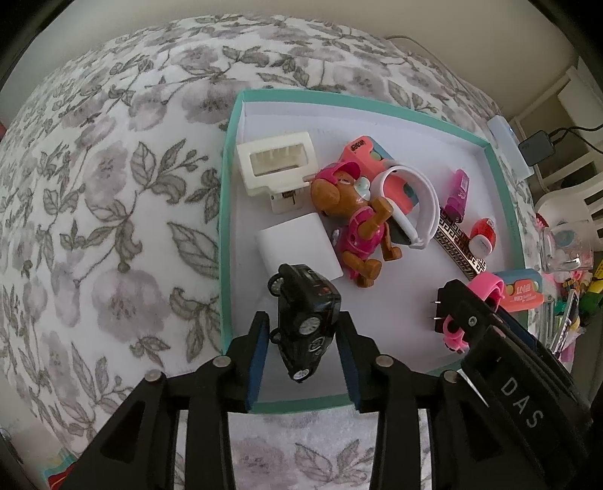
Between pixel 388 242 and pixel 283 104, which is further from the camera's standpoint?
pixel 283 104

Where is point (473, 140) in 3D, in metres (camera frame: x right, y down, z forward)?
(0.206, -0.142, 0.192)

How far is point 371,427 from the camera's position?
0.474 feet

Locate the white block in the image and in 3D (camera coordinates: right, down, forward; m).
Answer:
(298, 251), at (-0.001, -0.005, 0.132)

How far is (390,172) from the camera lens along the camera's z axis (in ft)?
0.489

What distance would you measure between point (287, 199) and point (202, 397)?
128 mm

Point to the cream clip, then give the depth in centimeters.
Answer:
(277, 162), 14.3 centimeters

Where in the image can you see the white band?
(418, 205)

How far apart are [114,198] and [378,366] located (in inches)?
8.76

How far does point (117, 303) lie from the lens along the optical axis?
5.32 inches

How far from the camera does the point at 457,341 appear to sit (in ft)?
0.392

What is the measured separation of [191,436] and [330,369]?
121 mm

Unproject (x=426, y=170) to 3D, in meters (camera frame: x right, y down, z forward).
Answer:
(0.123, -0.087, 0.190)

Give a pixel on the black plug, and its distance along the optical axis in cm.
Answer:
(445, 305), 11.5 cm

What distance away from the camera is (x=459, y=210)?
0.516 ft

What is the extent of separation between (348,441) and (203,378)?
14.7cm

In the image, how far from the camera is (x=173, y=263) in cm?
14.8

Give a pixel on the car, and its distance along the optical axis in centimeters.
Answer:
[307,320], 9.7 centimeters

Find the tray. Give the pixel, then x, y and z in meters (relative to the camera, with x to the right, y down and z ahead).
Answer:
[226, 211], at (-0.045, -0.029, 0.135)

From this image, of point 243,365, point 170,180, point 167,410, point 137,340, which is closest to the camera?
point 167,410

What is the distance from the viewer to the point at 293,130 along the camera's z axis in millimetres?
176

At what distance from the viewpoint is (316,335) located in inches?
3.98

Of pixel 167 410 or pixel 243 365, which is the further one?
pixel 243 365
